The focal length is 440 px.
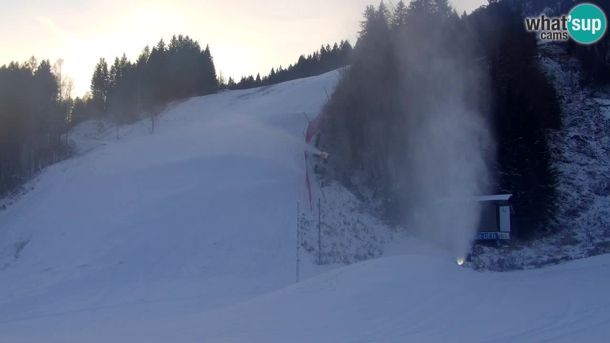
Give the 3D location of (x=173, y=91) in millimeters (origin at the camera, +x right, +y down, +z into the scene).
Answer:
(-18899, -11449, 62562)

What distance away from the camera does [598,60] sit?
111 feet

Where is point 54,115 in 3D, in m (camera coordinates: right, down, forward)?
(-23.30, -5.20, 40.50)

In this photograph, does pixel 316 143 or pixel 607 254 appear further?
pixel 316 143

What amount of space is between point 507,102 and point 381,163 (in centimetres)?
791

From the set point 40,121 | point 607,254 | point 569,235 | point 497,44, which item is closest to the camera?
point 607,254

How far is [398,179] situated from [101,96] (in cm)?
5623

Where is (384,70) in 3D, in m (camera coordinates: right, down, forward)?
(5.47, -6.90, 29.88)

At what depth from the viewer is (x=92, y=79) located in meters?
69.1

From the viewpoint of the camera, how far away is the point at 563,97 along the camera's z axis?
3152 cm

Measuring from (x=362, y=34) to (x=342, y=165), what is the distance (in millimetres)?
11449

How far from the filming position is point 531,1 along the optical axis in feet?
206

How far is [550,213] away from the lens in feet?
75.9

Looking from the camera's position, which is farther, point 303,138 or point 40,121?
point 40,121

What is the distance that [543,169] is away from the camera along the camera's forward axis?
23312 mm

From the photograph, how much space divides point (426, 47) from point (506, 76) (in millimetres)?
5942

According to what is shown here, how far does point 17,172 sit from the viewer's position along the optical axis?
35750mm

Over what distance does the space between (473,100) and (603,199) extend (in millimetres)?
8989

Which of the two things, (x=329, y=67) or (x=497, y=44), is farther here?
(x=329, y=67)

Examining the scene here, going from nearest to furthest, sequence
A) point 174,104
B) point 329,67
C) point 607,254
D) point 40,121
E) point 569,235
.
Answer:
point 607,254 → point 569,235 → point 40,121 → point 174,104 → point 329,67

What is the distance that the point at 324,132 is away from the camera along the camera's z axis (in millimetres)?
29625

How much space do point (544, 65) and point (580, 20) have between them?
539 cm

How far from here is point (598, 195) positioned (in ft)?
81.5
